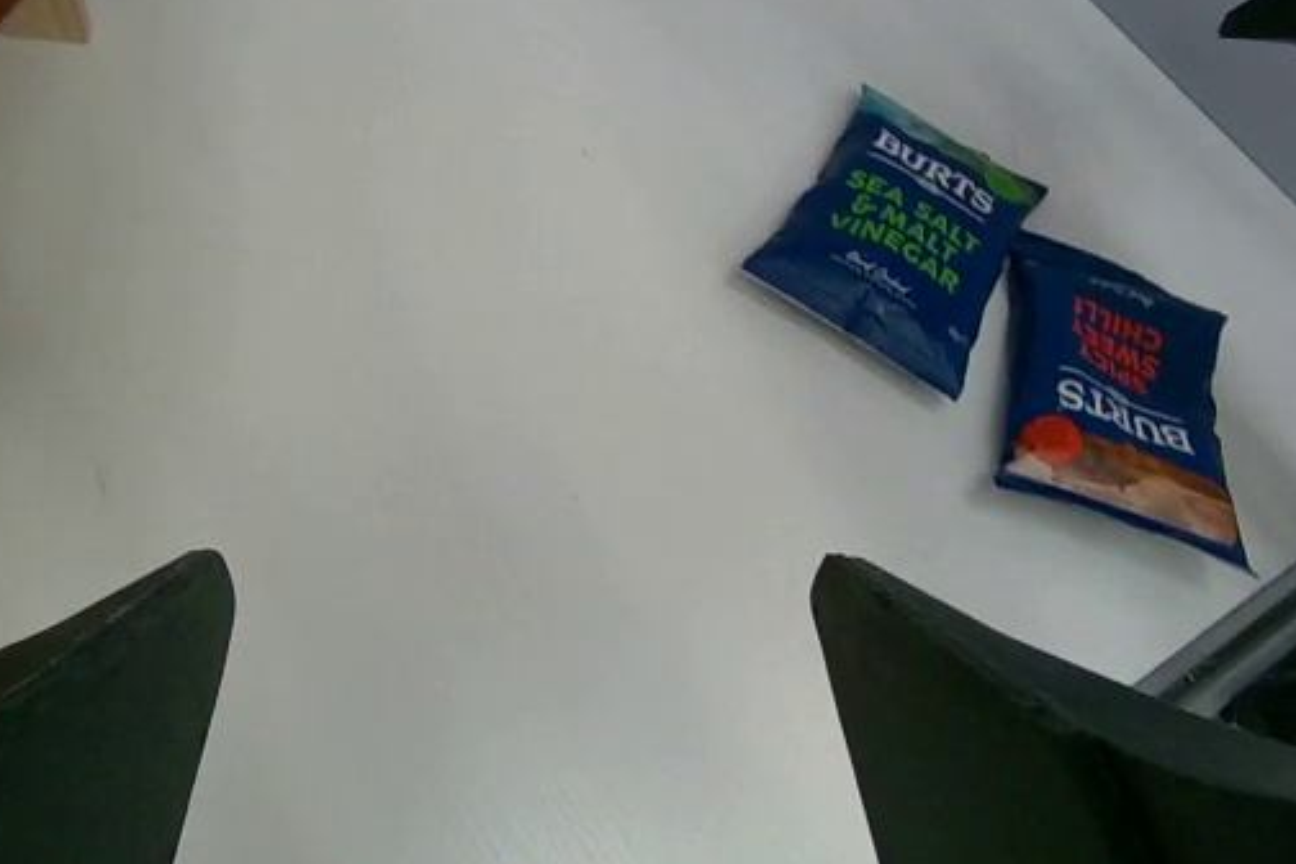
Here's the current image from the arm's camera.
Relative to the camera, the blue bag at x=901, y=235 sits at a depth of 56 cm.
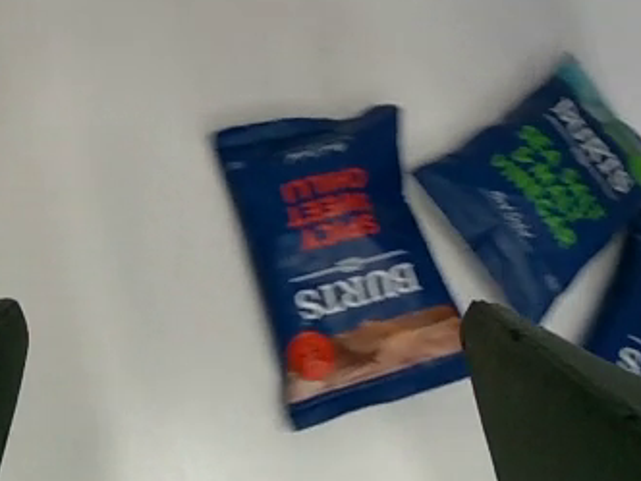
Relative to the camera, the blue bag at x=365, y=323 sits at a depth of 48 cm.
